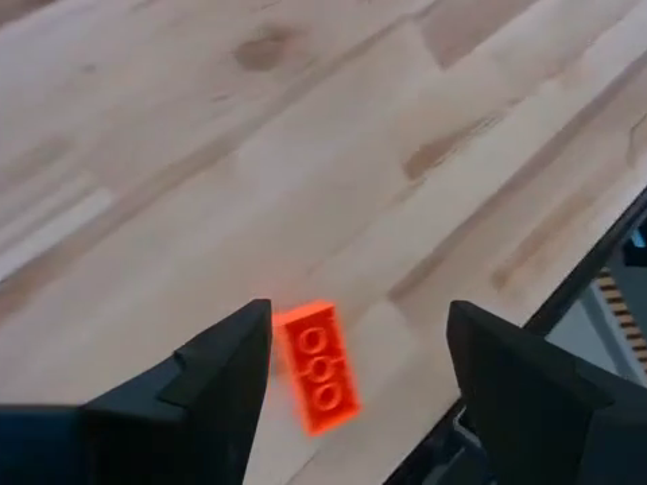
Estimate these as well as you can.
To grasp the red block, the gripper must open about 32 mm.
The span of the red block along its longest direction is 66 mm.
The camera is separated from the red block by 227 mm.
